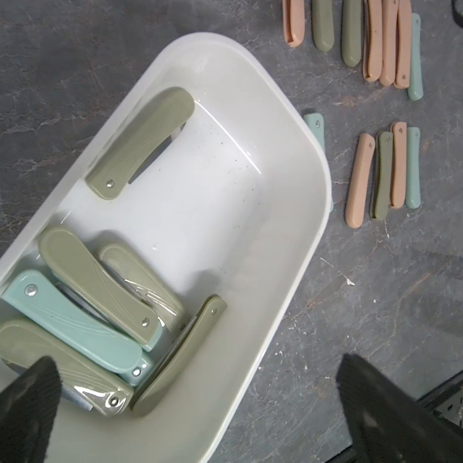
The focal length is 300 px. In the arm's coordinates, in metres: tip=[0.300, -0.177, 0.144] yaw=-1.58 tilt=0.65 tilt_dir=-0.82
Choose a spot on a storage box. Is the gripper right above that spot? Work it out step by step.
Storage box: at (212, 217)
Spot straight below the gripper: (111, 275)
Gap right in the picture ≈ 0.089 m
Gap up in the picture ≈ 0.030 m
Picture right, in the arm's axes = (cos(yaw), sin(yaw)) = (cos(-1.58), sin(-1.58)) = (-0.009, -1.000)
Picture up, in the arm's axes = (-sin(yaw), cos(yaw)) = (1.000, -0.009)
Move = gap right · picture right + gap up · picture up = 0.089 · (-0.009, -1.000) + 0.030 · (1.000, -0.009) = (0.029, -0.089) m
Target = tip + move = (0.300, -0.177) + (0.029, -0.089) = (0.329, -0.266) m
Distance to move = √(0.029² + (-0.089)²) = 0.094 m
Lined up (within 0.02 m)? 0.094 ≥ 0.02, so no
